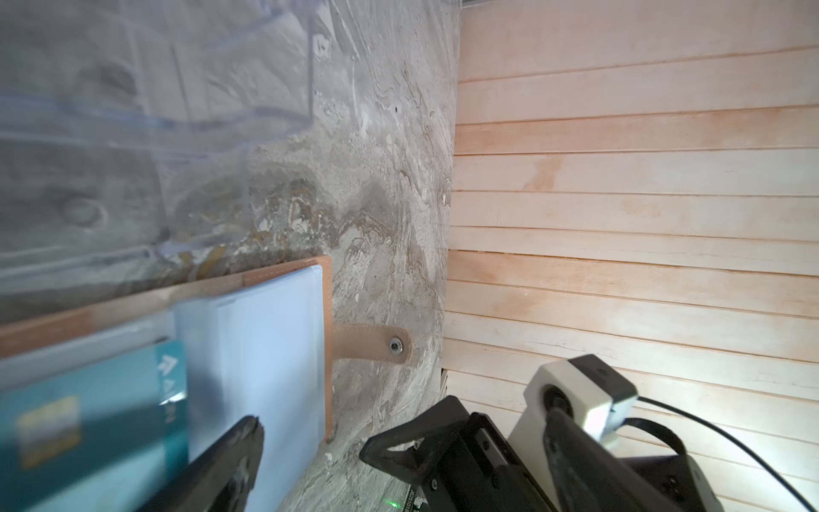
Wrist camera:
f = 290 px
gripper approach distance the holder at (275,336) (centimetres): 3.2
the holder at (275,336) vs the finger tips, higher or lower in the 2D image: higher
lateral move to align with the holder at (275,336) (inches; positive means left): 2.1
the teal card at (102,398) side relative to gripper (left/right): left
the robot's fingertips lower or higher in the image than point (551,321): lower
